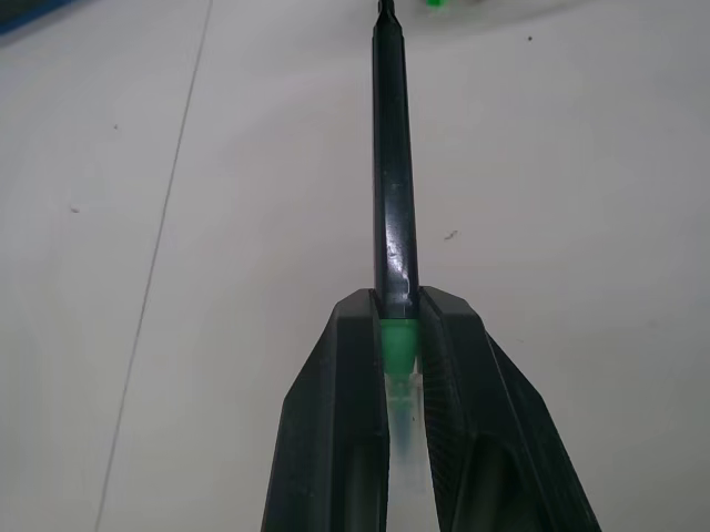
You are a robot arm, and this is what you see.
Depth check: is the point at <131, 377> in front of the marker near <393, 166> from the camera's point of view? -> No.
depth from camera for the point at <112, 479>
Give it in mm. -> Roughly 204 mm.
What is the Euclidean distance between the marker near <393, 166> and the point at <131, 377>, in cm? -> Roughly 19.1 cm.
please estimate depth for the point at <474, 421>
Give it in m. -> Roughly 0.060 m.
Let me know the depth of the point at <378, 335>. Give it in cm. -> Roughly 7.4 cm.
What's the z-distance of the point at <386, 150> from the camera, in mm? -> Roughly 104 mm.
